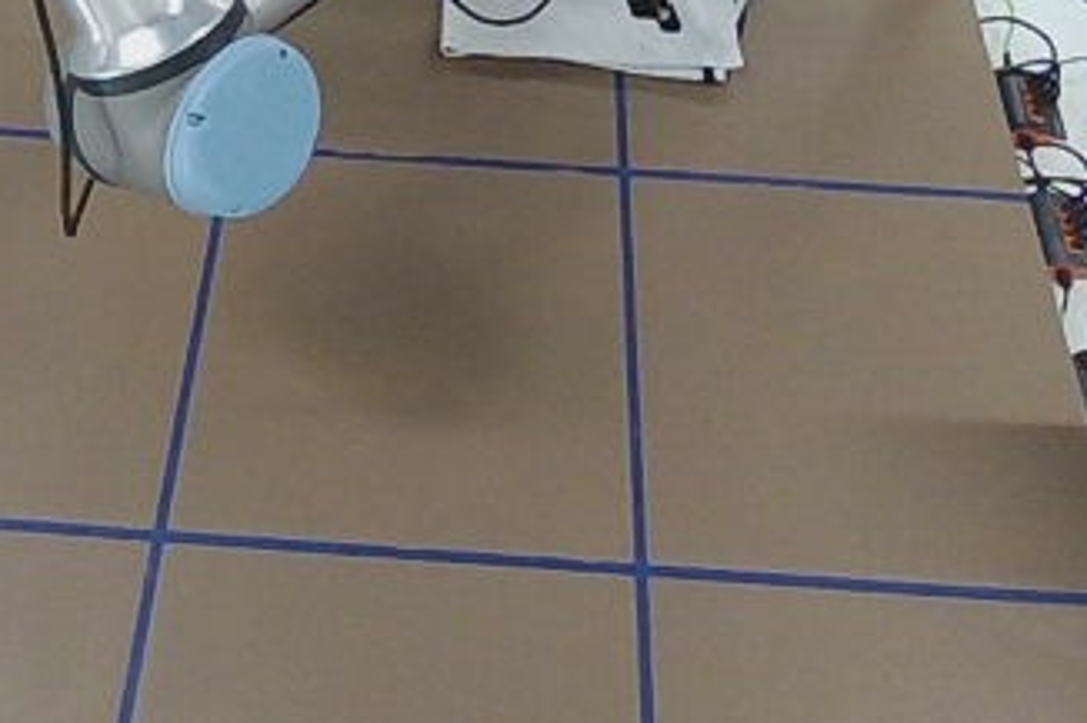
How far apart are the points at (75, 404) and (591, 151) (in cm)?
56.1
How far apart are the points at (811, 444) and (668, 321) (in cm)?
16.4
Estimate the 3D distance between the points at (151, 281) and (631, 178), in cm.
48.4
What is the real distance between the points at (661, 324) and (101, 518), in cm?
52.6
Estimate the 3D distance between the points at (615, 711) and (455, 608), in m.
0.144
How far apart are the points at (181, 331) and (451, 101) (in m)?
0.375
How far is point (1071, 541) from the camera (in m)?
1.021
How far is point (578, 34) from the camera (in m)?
1.326
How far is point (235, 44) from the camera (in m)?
0.746
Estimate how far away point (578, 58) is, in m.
1.314
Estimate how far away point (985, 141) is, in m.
1.261
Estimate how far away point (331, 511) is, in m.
1.034
